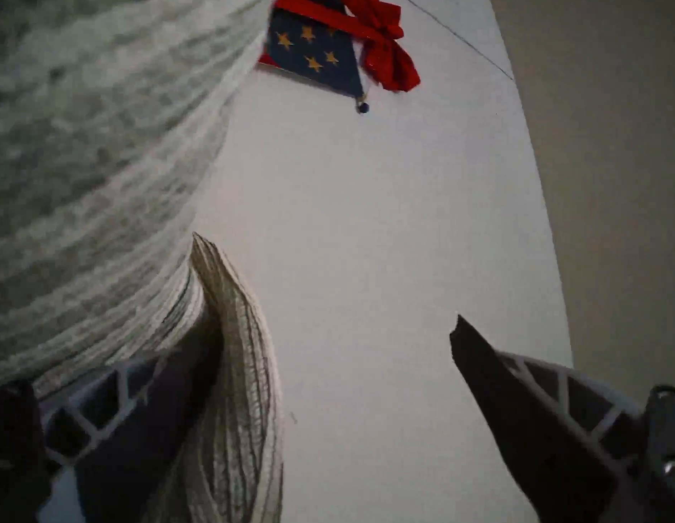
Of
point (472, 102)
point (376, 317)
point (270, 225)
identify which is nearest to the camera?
point (270, 225)

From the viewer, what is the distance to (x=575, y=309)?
5.121ft

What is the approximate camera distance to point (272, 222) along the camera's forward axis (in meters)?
0.492

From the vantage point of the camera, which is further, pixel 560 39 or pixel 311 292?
pixel 560 39

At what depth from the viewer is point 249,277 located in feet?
1.492

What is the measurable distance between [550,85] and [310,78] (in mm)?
1486

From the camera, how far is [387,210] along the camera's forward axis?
69.1 cm

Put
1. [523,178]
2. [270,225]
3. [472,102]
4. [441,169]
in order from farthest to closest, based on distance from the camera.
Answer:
1. [523,178]
2. [472,102]
3. [441,169]
4. [270,225]

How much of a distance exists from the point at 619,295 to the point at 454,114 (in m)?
1.174

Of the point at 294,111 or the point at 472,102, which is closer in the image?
the point at 294,111

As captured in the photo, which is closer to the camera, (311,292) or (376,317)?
(311,292)

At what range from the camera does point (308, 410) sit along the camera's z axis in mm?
490

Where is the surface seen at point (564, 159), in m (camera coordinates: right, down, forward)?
(1.062, -0.472, 1.500)

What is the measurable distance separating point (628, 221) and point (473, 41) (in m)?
1.018

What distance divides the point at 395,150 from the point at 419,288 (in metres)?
0.300

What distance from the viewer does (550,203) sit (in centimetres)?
157.7

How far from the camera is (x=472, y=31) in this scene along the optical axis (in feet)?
4.167

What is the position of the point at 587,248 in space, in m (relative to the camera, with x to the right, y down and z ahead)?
(1.155, -0.055, 1.484)

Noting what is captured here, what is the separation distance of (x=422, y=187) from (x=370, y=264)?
281 mm

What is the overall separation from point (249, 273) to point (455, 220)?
2.034 ft

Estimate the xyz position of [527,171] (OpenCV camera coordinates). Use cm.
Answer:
(84.5, -40.0, 146.5)

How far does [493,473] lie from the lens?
2.845ft

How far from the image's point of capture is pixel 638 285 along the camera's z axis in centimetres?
135.0
